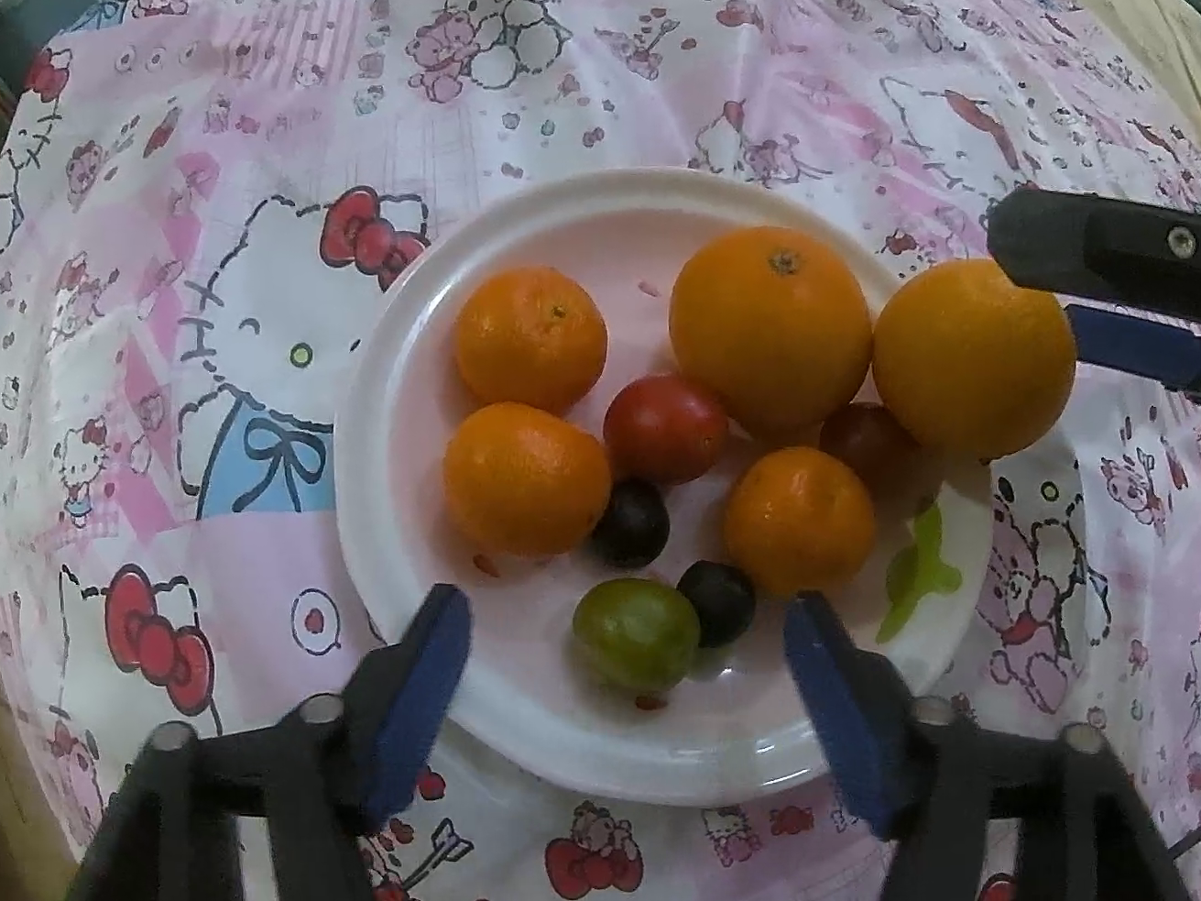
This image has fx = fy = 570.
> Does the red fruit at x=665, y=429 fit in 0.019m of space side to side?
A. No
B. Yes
A.
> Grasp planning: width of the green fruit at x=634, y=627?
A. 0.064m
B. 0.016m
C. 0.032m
C.
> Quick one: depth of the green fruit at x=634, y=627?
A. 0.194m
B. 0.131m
B.
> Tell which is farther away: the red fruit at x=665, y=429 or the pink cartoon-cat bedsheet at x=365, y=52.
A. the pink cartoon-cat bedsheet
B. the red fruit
A.
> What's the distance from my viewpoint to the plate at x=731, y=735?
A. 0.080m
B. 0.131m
B.
